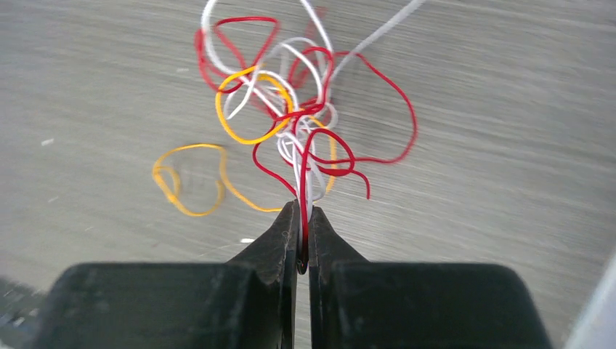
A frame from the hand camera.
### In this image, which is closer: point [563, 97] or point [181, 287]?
Point [181, 287]

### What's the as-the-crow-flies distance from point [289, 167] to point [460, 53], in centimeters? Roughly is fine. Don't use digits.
Sixteen centimetres

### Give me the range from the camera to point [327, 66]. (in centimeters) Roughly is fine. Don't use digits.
Twenty-five centimetres

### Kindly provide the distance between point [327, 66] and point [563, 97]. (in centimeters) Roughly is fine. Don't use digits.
Seventeen centimetres

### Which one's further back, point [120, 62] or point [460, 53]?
Point [120, 62]

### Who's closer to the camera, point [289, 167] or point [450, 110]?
Point [450, 110]

